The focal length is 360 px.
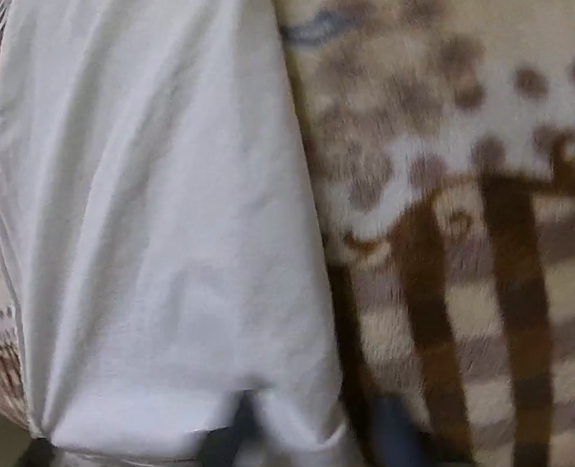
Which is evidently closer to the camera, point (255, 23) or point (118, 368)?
point (255, 23)

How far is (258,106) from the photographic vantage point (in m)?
0.12

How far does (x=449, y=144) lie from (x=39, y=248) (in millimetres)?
227

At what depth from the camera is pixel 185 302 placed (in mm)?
146

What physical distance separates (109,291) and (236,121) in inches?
4.25

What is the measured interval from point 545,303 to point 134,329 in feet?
0.58

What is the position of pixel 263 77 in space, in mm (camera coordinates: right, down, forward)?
(-9, -57, 123)

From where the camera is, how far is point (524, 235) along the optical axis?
0.10 m

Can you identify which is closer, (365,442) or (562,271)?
(562,271)

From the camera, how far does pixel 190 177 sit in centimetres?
13.9

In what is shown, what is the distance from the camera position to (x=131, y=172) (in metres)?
0.15

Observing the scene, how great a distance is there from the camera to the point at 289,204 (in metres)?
0.12

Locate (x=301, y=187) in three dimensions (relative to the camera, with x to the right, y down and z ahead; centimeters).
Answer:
(0.4, -1.6, 12.2)

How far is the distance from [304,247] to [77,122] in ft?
0.50

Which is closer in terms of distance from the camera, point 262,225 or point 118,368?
point 262,225

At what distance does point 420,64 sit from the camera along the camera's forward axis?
0.11 m

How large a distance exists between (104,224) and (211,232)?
0.07m

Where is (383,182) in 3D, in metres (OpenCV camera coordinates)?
(0.031, -0.018, 0.118)

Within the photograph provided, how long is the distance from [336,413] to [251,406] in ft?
0.11

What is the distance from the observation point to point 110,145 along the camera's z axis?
16.4 cm

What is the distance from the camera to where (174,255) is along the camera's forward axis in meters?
0.15
